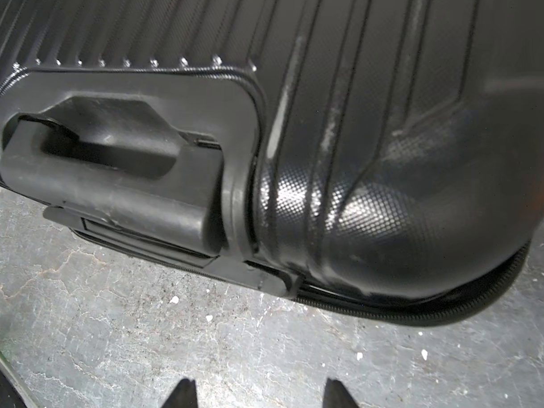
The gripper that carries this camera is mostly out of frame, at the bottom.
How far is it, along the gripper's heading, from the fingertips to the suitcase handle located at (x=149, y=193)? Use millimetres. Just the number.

67

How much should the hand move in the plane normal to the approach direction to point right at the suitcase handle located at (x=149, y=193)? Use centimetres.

left by 5.6, up by 3.6

